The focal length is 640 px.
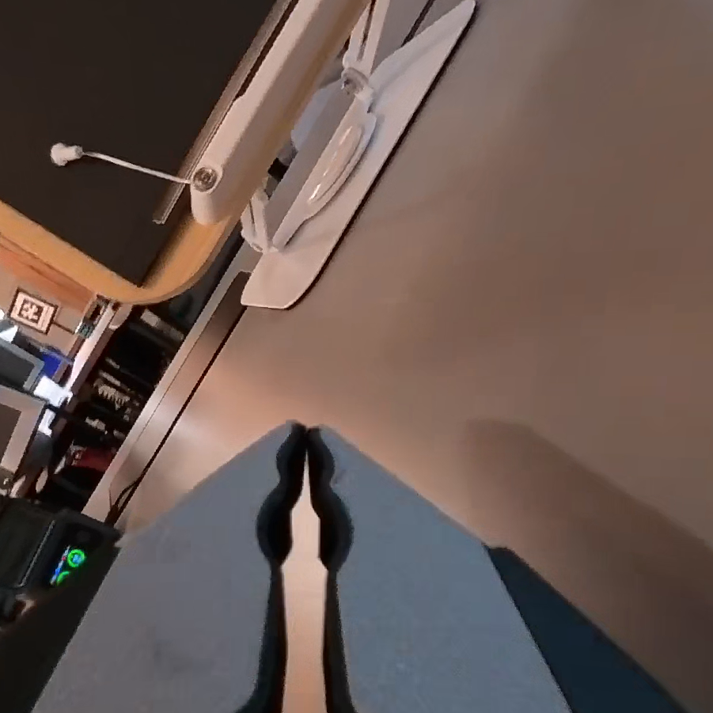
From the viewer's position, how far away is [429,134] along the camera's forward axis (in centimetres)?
40.3

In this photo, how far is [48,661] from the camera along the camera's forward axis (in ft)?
0.224

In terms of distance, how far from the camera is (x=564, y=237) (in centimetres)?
22.9

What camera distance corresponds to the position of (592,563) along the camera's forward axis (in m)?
0.142

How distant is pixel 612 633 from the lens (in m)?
0.127

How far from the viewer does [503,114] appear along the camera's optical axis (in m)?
0.328

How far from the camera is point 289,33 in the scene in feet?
1.150

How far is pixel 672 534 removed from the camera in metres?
0.132

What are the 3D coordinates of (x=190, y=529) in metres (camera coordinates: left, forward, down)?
(0.026, 0.093, 0.027)

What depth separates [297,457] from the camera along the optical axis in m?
0.123

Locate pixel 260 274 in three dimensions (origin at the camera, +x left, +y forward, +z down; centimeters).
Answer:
(8.1, 54.3, -6.0)
